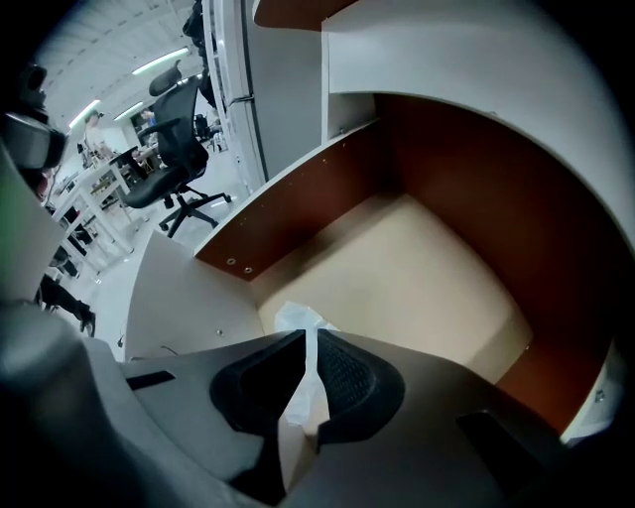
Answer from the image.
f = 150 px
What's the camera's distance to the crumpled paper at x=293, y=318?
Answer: Maybe 176 millimetres.
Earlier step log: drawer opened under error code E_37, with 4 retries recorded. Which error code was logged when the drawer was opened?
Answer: The logged error code was E_37.
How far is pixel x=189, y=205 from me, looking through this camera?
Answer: It's about 868 millimetres away.
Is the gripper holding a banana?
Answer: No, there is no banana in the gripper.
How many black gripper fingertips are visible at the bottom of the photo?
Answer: There are two black gripper fingertips.
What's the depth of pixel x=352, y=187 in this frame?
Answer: Depth: 179 millimetres.
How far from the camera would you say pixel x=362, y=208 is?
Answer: About 202 millimetres from the camera.
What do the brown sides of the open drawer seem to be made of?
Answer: They seem to be made of wood or a wood-like board.
